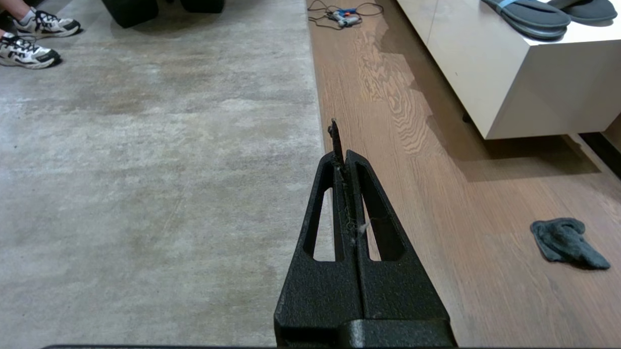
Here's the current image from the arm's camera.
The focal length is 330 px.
What distance is there between the spot at pixel (x=125, y=255) and the spot at pixel (x=616, y=286), in centimeters?
roughly 120.5 centimetres

How much distance lies between the spot at pixel (x=331, y=113) and the spot at pixel (x=566, y=71), point to point, in centimeters?
roughly 69.7 centimetres

What's the range from the camera to the spot at pixel (x=610, y=281), in centimeters?
roughly 76.1 centimetres

